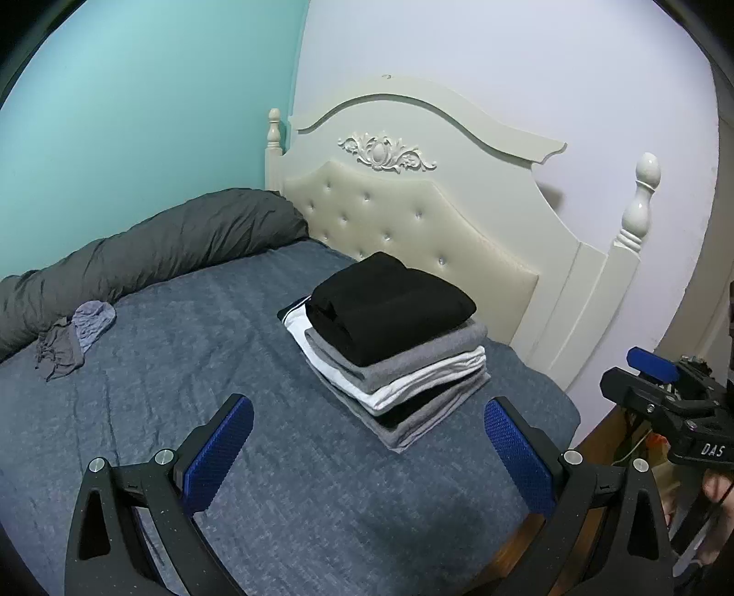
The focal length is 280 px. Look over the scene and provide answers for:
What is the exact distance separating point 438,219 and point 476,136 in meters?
0.240

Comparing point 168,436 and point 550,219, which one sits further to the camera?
point 550,219

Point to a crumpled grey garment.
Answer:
(70,334)

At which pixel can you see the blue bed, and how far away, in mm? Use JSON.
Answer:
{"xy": [192, 367], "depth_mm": 548}

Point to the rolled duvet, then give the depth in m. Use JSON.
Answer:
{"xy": [151, 252], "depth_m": 0.723}

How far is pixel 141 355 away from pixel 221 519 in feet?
1.511

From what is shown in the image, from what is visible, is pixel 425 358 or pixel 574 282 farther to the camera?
pixel 574 282

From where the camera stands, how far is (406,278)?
459mm

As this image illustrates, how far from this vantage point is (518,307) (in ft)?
1.996

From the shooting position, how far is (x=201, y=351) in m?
0.594

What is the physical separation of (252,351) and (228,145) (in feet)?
3.288

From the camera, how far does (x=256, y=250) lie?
97.1 cm

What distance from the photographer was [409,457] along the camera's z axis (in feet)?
1.419

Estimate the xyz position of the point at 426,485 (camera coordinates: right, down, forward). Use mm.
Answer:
(94, 276, 386)

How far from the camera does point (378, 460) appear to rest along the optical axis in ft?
1.407

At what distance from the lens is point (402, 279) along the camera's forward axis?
1.499ft

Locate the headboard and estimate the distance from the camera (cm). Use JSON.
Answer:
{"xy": [412, 216], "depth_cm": 73.3}

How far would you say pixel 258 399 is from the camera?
1.696 ft

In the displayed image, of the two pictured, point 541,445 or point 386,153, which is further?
point 386,153

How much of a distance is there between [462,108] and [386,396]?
0.629 meters

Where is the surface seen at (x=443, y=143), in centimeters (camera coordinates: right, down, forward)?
(18.7, -41.8, 59.0)
